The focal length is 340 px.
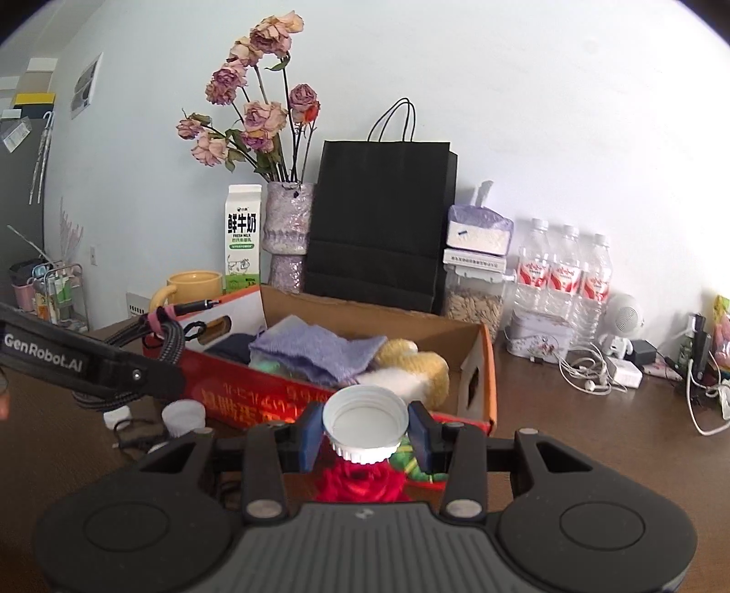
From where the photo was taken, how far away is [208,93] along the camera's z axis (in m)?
0.527

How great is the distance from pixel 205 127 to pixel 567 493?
0.854m

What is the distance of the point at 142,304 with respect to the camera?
110.9 centimetres

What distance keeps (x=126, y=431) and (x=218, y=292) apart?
302 mm

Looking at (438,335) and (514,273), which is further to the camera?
(514,273)

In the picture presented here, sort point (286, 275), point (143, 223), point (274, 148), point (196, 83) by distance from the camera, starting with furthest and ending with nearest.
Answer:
point (143, 223) → point (196, 83) → point (286, 275) → point (274, 148)

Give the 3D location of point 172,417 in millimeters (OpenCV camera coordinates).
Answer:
(-170, 78, 256)

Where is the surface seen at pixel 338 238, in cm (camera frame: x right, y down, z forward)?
(-5.1, -16.8, 61.4)

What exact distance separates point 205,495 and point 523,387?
432 millimetres

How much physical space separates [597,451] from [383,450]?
291 mm

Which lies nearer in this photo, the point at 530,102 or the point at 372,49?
the point at 530,102

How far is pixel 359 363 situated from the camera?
0.318m

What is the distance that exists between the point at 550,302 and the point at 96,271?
1.807m

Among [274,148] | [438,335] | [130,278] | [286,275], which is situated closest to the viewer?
[438,335]

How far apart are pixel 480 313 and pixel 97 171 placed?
5.615ft

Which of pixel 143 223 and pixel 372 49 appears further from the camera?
pixel 143 223

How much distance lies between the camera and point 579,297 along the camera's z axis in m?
0.527

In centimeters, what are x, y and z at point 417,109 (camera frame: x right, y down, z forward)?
(10.4, -44.5, 57.9)

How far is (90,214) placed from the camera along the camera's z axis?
1175mm

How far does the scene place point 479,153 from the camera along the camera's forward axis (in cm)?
56.3

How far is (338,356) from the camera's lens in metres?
0.318

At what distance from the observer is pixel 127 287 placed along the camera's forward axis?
113.8 cm

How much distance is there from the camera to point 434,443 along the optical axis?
0.097 metres
